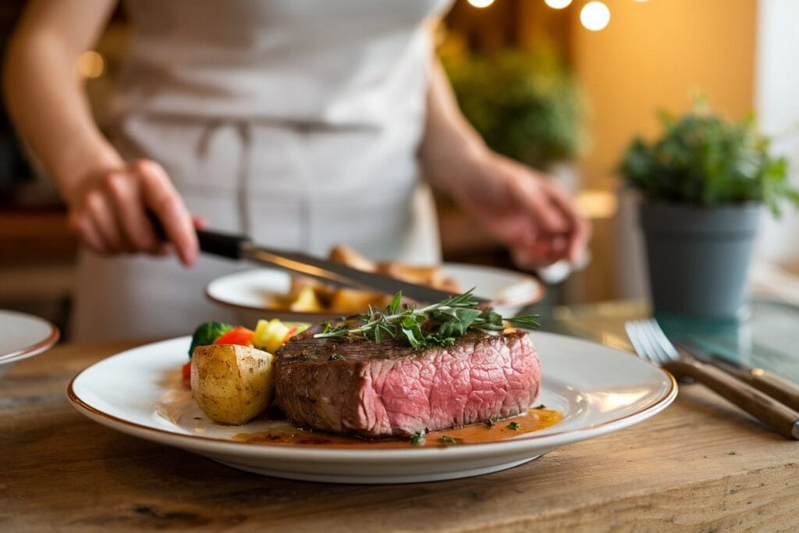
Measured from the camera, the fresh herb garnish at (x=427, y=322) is 71.2 centimetres away.
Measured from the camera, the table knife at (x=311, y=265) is 88.1 centimetres away.
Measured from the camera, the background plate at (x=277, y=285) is 99.9 centimetres away.
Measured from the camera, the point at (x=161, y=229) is 92.5 centimetres away.
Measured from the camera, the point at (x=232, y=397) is 67.0 centimetres away.
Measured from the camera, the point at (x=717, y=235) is 103.3 centimetres away.
